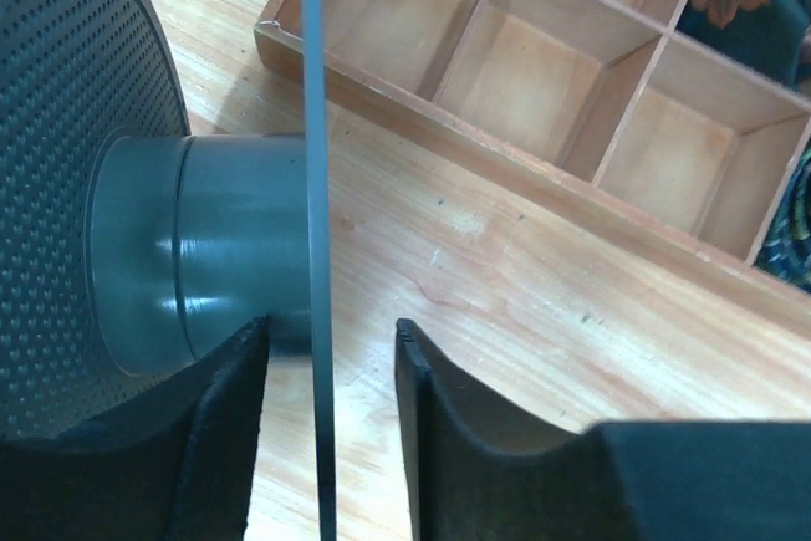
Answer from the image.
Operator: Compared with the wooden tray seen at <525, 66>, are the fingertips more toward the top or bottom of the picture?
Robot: bottom
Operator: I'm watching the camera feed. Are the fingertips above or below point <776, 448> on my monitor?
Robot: above
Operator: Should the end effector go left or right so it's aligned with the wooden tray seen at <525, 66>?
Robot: right
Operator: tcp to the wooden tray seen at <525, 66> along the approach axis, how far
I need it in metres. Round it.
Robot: 0.19 m
